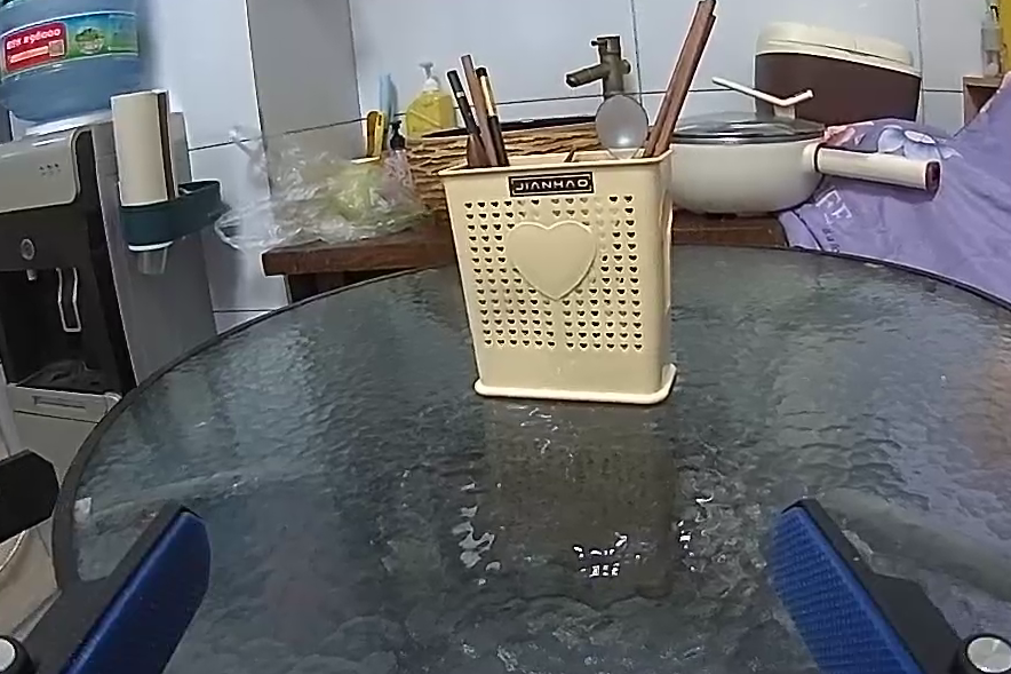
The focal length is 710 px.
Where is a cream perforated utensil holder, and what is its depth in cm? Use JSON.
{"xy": [559, 282], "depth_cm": 43.9}
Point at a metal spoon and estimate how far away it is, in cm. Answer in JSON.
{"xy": [621, 123], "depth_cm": 45.3}
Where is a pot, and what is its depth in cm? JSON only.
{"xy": [738, 156], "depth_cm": 89.8}
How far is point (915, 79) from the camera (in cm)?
100.1
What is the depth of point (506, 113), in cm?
140.5
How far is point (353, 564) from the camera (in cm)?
31.4
